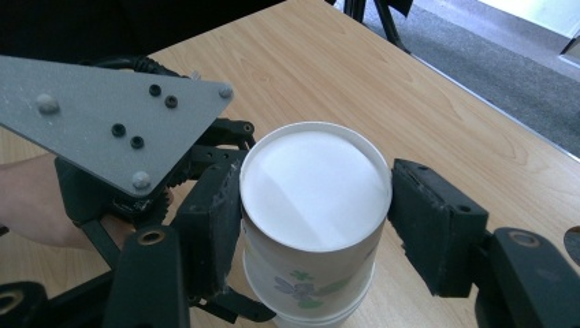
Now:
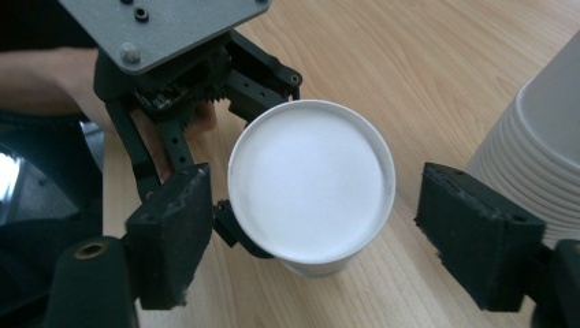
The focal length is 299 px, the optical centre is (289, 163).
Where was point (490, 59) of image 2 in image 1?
hidden
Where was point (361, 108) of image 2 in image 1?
hidden
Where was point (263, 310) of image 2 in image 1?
out of view
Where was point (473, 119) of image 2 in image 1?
hidden
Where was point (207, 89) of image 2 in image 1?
moved
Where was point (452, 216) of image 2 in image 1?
on the gripper
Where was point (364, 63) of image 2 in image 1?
hidden
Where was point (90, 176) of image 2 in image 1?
out of view
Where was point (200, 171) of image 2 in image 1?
on the gripper
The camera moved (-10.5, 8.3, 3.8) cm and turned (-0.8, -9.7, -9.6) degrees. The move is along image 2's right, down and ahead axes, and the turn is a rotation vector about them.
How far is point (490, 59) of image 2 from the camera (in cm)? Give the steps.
In image 1: hidden, so can't triangulate
Estimated depth ≈ 30.9 cm
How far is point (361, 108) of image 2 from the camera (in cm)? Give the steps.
In image 1: hidden, so can't triangulate
Estimated depth ≈ 28.7 cm
